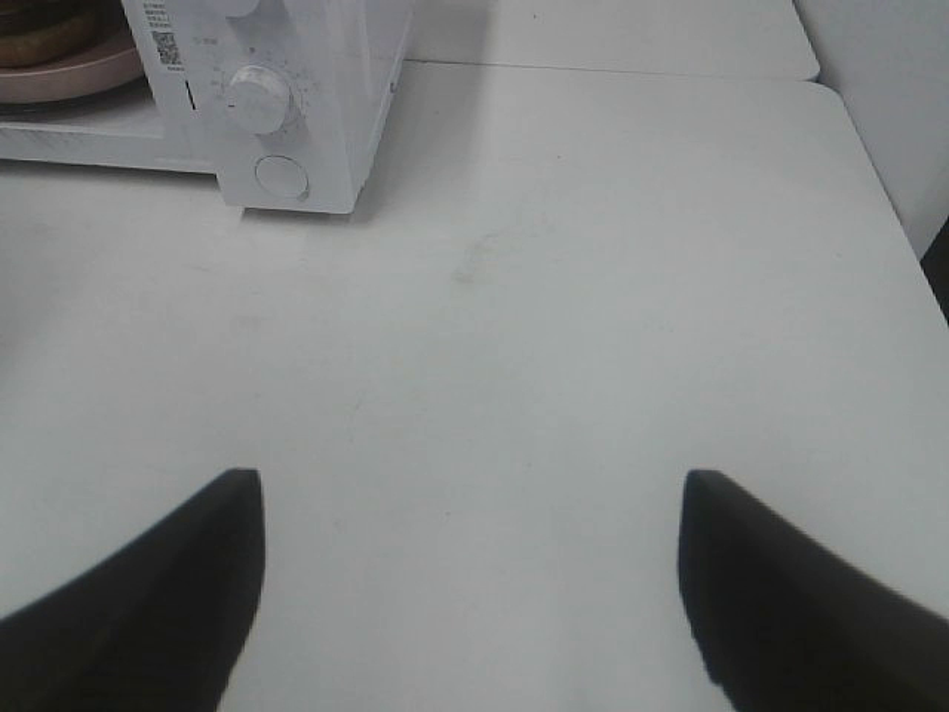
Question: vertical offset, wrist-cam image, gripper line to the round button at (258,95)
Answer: 4.3 cm up relative to the gripper axis.

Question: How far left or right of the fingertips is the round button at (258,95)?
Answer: It's 12.1 cm to the left.

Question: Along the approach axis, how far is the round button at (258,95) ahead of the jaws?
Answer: About 36.2 cm, forward only.

